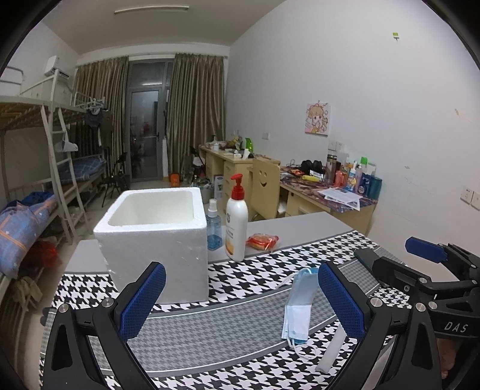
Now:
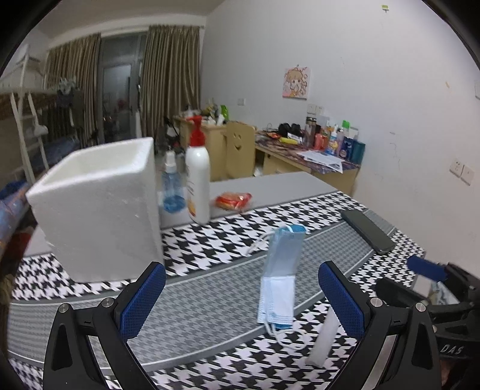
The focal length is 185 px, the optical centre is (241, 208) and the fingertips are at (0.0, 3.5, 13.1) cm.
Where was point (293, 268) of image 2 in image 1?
[310, 299]
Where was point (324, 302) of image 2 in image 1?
[332, 326]
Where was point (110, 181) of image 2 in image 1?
[180, 233]
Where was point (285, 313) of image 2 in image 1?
[303, 331]
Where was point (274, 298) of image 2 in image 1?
[294, 321]
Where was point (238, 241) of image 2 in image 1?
[267, 277]
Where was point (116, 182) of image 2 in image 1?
[186, 234]
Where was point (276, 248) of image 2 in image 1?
[298, 285]
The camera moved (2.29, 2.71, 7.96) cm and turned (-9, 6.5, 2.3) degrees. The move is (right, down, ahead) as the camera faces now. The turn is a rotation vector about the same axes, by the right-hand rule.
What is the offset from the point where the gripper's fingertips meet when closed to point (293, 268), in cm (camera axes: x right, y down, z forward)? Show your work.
In image 1: (310, 299)
Lens distortion: too large to triangulate
Estimated depth ≈ 24.1 cm
Right of the camera ≈ 7.3 cm
Down from the camera ≈ 8.3 cm
From the fingertips = (right, down, depth) - fingertips = (7.3, 8.3, 24.1) - (0.0, 3.5, 13.1) = (7.3, 4.8, 11.0) cm
Would the fingertips close on that exact spot? no
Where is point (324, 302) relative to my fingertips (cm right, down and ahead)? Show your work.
In image 1: (332, 326)
Lens distortion: too large to triangulate
Estimated depth ≈ 22.0 cm
Right of the camera ≈ 11.8 cm
Down from the camera ≈ 13.4 cm
From the fingertips = (right, down, depth) - fingertips = (11.8, 13.4, 22.0) - (0.0, 3.5, 13.1) = (11.8, 9.9, 8.9) cm
Would the fingertips close on that exact spot? no
